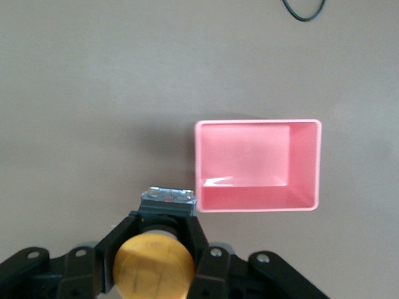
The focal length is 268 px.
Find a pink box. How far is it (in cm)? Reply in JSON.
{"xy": [257, 202], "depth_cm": 33.7}
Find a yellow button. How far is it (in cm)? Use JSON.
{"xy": [153, 266], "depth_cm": 11.9}
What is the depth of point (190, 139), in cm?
37.8
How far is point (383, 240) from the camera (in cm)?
39.4
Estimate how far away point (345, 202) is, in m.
0.388
